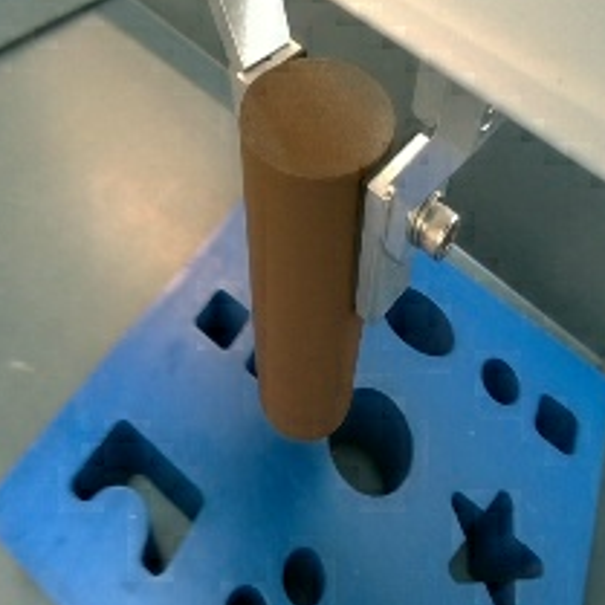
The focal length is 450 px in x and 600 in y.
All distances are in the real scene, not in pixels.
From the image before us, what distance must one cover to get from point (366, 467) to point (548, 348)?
119mm

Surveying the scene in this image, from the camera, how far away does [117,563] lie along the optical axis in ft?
0.578

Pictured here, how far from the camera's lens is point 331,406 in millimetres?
164

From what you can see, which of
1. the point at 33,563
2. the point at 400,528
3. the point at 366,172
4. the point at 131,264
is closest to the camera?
the point at 366,172

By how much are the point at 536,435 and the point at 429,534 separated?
78 millimetres

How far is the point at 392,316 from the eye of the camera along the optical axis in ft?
0.927

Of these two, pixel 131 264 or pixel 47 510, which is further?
pixel 131 264

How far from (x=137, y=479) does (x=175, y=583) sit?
7.5 centimetres

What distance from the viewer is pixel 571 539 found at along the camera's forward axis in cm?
20.9

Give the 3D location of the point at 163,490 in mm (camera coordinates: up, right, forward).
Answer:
(-74, -72, 232)

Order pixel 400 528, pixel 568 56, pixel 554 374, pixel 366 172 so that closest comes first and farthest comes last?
pixel 568 56 → pixel 366 172 → pixel 400 528 → pixel 554 374

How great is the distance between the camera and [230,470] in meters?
0.200

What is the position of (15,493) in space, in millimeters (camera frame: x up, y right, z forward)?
(-59, -118, 183)

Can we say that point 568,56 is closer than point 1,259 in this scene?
Yes

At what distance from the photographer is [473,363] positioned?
9.77 inches

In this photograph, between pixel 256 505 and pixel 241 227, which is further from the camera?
pixel 241 227

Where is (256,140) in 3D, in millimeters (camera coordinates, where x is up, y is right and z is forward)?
(29, -11, 110)

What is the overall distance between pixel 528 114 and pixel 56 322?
281mm

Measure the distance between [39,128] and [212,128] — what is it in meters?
0.134

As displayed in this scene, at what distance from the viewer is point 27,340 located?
0.888ft

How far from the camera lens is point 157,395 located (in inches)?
8.36

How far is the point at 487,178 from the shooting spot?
332mm

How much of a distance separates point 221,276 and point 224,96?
20.3 cm
